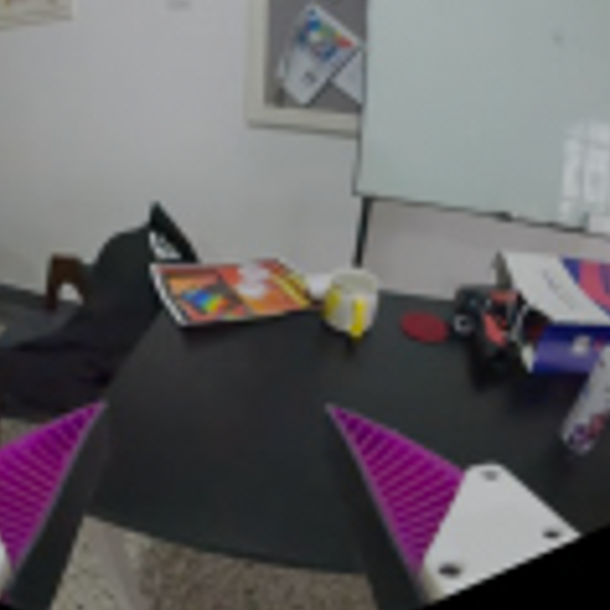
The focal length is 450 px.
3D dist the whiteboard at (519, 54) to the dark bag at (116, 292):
115.8 cm
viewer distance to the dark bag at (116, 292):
92.0 cm
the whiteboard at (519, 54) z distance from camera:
94.1 cm
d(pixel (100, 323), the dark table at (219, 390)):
39.7 cm
